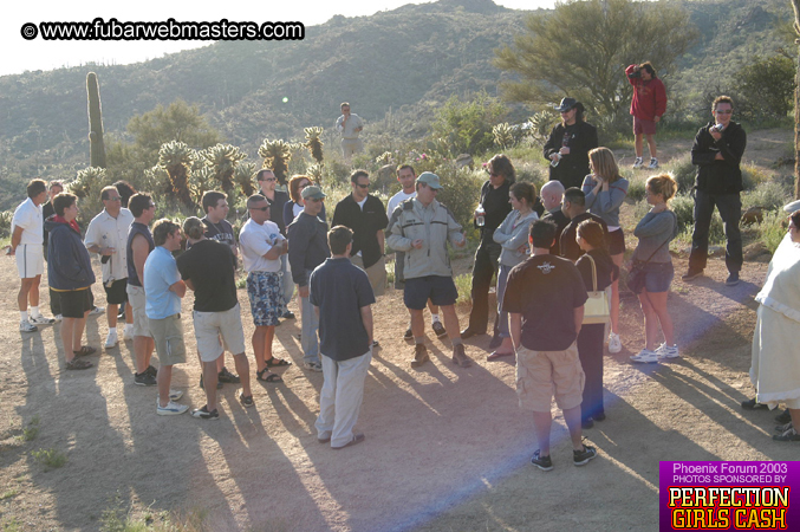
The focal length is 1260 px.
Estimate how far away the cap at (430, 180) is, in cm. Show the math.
Opposite edges: (416, 179), (442, 188)
Physical size parallel to the image plane: about 25.3 cm
Size in the image = sqrt((442 - 416)^2 + (188 - 179)^2) = 28 px
Depth = focal length * physical size / size in the image = 1260 * 25.3 / 28 = 1138.5 cm
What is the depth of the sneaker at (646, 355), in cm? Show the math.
Opposite edges: (630, 358), (658, 358)
Physical size parallel to the image plane: about 25.6 cm
Size in the image = 658 - 630 = 28 px
Depth = focal length * physical size / size in the image = 1260 * 25.6 / 28 = 1152.0 cm
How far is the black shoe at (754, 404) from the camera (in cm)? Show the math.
Opposite edges: (741, 406), (767, 405)
Physical size parallel to the image plane: about 20.6 cm
Size in the image = sqrt((767 - 741)^2 + (406 - 405)^2) = 26 px
Depth = focal length * physical size / size in the image = 1260 * 20.6 / 26 = 998.3 cm
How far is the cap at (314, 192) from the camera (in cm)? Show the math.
Opposite edges: (300, 194), (325, 194)
Physical size parallel to the image plane: about 23.5 cm
Size in the image = 325 - 300 = 25 px
Depth = focal length * physical size / size in the image = 1260 * 23.5 / 25 = 1184.4 cm
